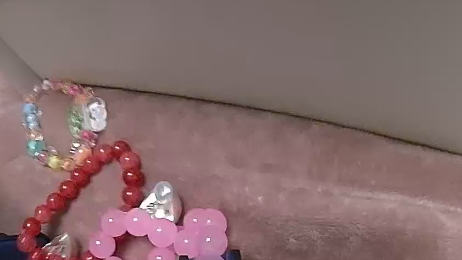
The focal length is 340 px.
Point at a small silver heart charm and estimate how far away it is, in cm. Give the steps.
Pixel: (162, 202)
Opposite edges: (150, 192), (180, 215)
Span in the image = √((180 − 150)² + (215 − 192)²) = 38 px
Physical span ≈ 1.7 cm
Distance = focal length × physical span / span in the image = 340 × 1.7 / 38 = 15.2 cm
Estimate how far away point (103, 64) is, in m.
0.168
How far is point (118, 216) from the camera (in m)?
0.144
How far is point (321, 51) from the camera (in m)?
0.101
